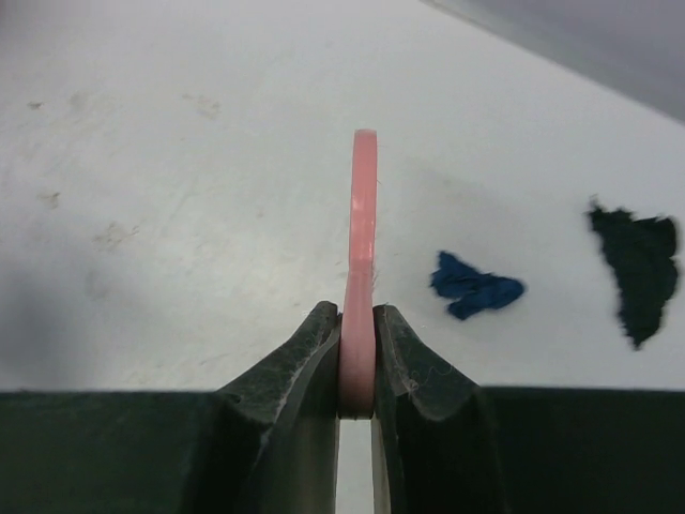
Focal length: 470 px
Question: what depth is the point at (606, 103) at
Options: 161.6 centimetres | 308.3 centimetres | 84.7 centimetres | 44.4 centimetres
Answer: 44.4 centimetres

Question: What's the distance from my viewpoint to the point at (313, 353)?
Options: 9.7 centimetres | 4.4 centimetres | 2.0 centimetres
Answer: 9.7 centimetres

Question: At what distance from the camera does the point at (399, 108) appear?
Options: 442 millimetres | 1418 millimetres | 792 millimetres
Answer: 442 millimetres

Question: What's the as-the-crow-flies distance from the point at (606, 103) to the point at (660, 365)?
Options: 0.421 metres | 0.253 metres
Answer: 0.253 metres

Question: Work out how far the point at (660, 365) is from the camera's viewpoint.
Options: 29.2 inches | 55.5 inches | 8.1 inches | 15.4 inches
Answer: 15.4 inches

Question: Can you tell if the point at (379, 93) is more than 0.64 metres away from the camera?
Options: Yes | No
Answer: No

